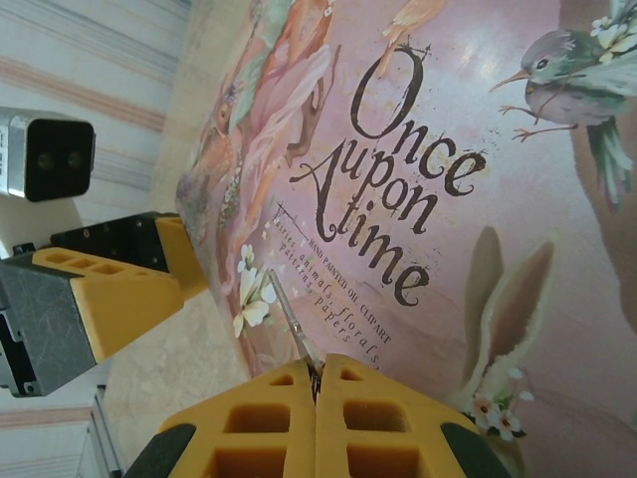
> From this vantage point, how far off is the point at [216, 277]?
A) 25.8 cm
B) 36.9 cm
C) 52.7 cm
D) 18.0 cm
D
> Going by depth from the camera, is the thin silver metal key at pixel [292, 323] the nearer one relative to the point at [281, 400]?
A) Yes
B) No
B
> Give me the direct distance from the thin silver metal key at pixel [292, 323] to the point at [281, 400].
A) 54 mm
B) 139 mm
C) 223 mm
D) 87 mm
A
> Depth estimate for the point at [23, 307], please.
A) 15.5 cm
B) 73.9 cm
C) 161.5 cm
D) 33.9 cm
A
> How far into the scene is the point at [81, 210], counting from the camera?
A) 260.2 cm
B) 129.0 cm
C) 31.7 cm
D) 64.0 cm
D
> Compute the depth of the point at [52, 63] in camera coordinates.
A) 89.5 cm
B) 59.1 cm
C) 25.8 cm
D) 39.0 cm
B
